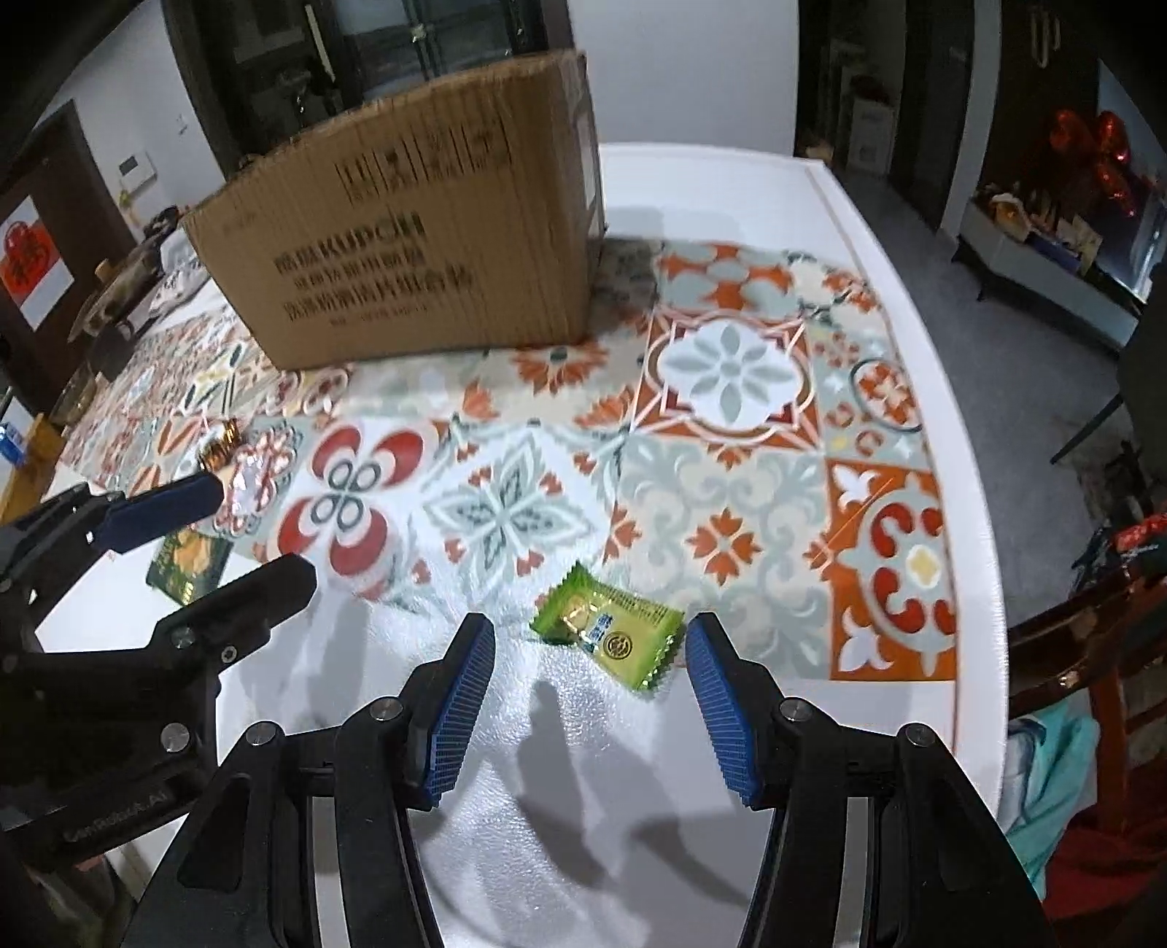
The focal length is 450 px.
the green snack packet located at x=629, y=633 max extent ... 5cm.
distance from camera to the box located at x=439, y=215 ... 17cm.
